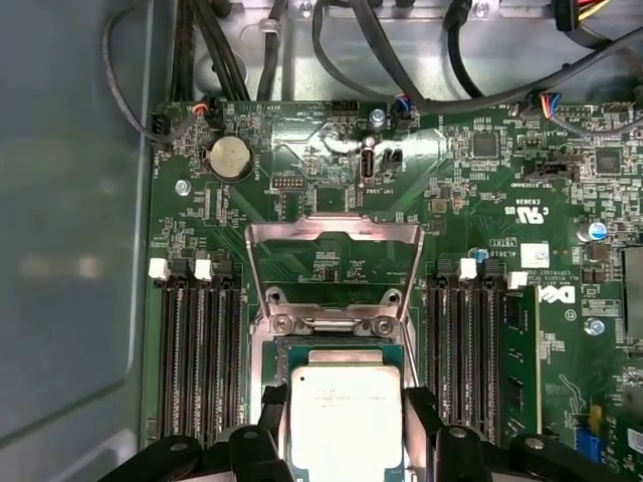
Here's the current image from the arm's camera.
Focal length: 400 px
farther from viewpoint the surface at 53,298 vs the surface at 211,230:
the surface at 211,230
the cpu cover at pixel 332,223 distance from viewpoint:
12.9 centimeters
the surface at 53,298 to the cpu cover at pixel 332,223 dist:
9.6 centimeters
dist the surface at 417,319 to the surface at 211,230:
10.6 centimeters
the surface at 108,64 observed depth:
15.6 centimeters
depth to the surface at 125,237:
17.6 centimeters
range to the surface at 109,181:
16.3 centimeters
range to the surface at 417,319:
18.4 centimeters
